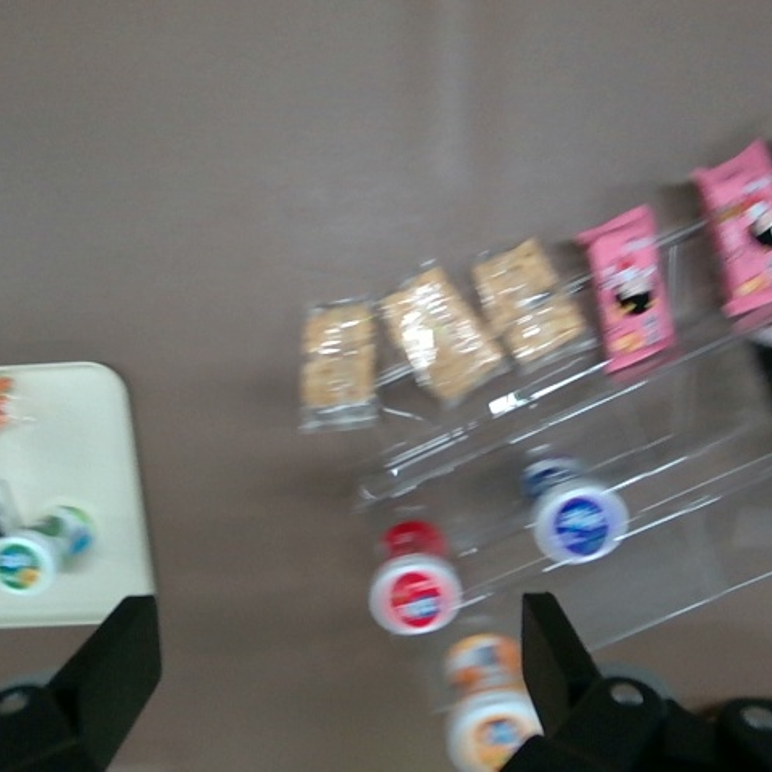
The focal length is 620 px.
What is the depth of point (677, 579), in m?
0.600
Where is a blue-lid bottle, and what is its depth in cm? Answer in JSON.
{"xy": [578, 521], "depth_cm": 41.9}
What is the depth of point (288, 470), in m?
0.597
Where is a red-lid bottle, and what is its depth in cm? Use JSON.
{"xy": [415, 589], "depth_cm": 43.0}
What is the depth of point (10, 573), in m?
0.530
